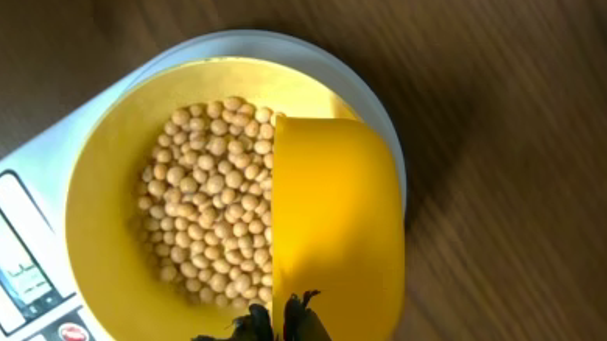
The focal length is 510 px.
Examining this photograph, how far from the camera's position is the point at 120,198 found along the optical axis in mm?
201

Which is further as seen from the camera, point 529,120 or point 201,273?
point 529,120

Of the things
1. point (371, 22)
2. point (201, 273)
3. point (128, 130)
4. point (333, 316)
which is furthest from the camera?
point (371, 22)

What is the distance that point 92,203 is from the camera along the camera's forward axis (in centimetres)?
18.4

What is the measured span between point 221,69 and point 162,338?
106mm

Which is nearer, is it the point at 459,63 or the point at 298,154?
the point at 298,154

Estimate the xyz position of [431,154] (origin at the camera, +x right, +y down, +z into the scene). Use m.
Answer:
(0.066, -0.008, 0.268)

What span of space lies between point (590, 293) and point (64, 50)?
0.304 m

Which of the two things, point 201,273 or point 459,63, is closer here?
point 201,273

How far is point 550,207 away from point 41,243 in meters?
0.260

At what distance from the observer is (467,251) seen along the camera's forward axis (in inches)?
10.81

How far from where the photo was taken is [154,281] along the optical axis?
0.211 m

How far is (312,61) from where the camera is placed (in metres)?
0.222

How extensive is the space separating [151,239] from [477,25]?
191 mm

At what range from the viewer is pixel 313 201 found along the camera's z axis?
121mm

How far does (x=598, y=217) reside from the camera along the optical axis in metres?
0.279

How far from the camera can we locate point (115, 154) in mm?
190

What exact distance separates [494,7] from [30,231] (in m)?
0.256

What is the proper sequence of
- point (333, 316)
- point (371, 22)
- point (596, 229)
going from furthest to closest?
point (596, 229), point (371, 22), point (333, 316)

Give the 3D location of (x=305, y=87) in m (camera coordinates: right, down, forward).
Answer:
(0.000, -0.029, 0.179)

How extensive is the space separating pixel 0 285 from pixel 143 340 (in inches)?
4.06

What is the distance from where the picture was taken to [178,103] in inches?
7.84

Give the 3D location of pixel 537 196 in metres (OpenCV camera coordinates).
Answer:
(0.122, 0.014, 0.275)
